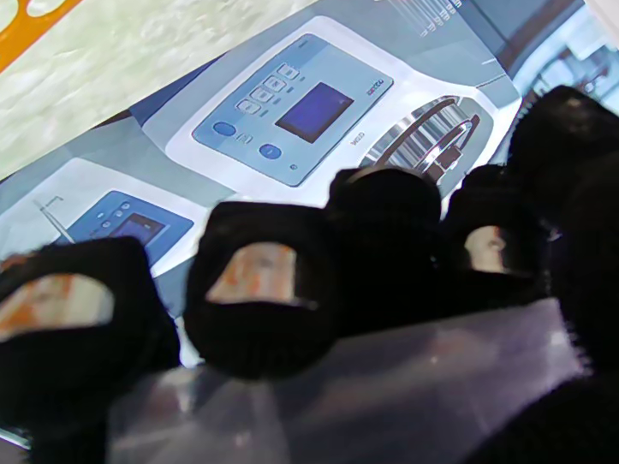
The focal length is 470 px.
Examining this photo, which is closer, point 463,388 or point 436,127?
point 463,388

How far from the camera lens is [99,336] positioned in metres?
0.072

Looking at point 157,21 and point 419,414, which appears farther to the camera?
point 157,21

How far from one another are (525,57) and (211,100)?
2.667ft

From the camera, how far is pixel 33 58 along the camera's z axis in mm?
300

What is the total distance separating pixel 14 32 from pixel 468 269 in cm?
18.7

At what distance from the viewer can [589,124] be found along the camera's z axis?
0.266ft

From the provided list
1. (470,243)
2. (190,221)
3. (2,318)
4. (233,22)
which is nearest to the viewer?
(2,318)

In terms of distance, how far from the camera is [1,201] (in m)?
0.539

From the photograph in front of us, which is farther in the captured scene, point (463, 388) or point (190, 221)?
point (190, 221)

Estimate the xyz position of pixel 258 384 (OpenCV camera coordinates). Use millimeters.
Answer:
(-8, 24, 77)

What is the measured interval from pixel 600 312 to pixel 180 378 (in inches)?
2.49

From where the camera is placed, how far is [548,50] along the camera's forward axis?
1.089 meters

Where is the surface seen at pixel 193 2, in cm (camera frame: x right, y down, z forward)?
(-9.2, -18.4, 37.6)

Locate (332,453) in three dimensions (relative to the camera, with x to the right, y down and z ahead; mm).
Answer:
(4, 35, 76)

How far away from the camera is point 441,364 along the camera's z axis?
8.2 centimetres

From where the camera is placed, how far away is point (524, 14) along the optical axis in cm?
107.0

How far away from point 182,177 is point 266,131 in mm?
146

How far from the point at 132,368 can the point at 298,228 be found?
0.112 feet

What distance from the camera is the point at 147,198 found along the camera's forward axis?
0.601m

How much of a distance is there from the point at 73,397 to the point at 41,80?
322 millimetres

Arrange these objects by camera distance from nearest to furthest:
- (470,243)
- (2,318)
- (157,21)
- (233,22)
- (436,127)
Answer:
1. (2,318)
2. (470,243)
3. (157,21)
4. (233,22)
5. (436,127)

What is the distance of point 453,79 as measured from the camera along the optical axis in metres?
0.924
